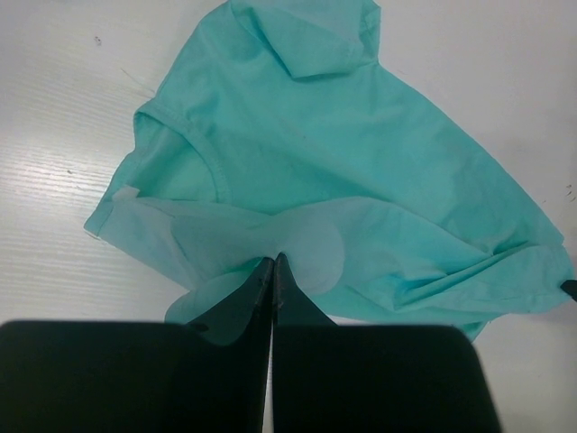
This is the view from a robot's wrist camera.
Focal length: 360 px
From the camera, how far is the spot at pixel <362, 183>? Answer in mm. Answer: 390
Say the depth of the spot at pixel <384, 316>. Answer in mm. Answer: 392
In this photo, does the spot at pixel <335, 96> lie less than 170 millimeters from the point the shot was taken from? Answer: Nope
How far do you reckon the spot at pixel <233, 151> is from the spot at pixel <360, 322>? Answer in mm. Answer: 230
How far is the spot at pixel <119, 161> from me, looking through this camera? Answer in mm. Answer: 313
